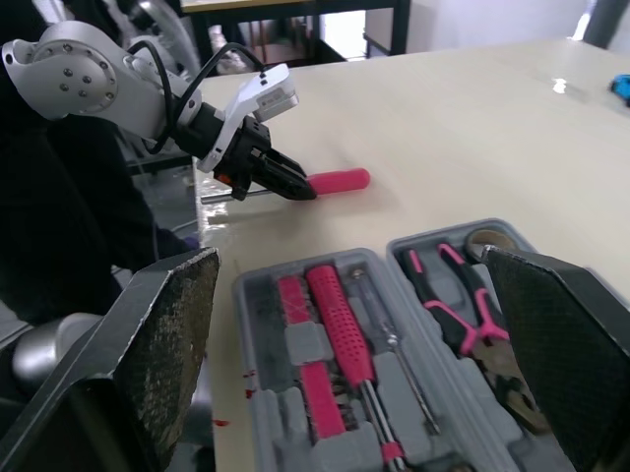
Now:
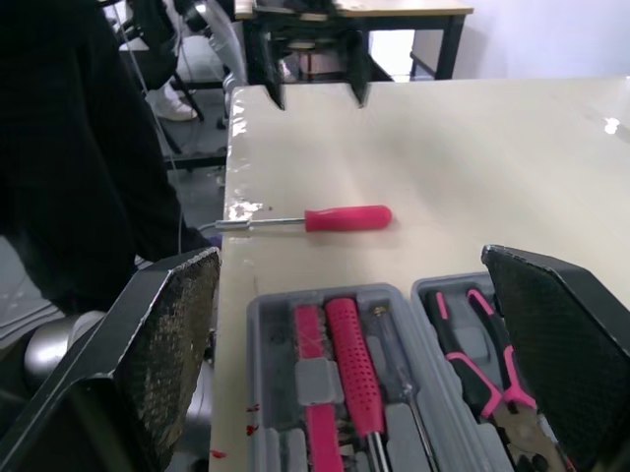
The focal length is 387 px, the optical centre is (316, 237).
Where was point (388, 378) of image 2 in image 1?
[372, 332]
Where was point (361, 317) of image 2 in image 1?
[341, 281]
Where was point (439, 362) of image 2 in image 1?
[418, 311]
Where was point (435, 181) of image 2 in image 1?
[399, 150]
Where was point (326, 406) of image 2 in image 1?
[318, 363]
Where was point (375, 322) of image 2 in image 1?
[355, 284]
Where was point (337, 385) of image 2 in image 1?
[325, 344]
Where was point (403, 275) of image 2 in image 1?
[376, 238]
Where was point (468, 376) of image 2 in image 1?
[445, 320]
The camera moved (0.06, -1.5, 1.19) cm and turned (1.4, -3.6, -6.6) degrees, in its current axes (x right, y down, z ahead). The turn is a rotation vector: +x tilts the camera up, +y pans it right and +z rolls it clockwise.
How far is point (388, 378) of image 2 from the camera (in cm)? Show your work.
Same point in image 1: (372, 332)
Lens distortion: small
Without the rotation = (372, 332) rotated by (-1.4, 3.6, 6.6) degrees = (385, 350)
Parallax in y = 350 - 378 = -28 px
Pixels from centre = 350 - 237 = 113 px
Depth = (focal length × move down - pixels from centre × move ahead) / parallax = (387 × (-1.5) - 113 × 1.19) / (-28) = (-580.5 - 134.47) / (-28) = -714.97 / (-28) = 25.5 cm
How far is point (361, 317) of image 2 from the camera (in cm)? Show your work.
Same point in image 1: (341, 281)
Lens distortion: small
Without the rotation = (341, 281) rotated by (-1.4, 3.6, 6.6) degrees = (360, 295)
Parallax in y = 295 - 317 = -22 px
Pixels from centre = 295 - 237 = 58 px
Depth = (focal length × move down - pixels from centre × move ahead) / parallax = (387 × (-1.5) - 58 × 1.19) / (-22) = (-580.5 - 69.02) / (-22) = -649.52 / (-22) = 29.5 cm
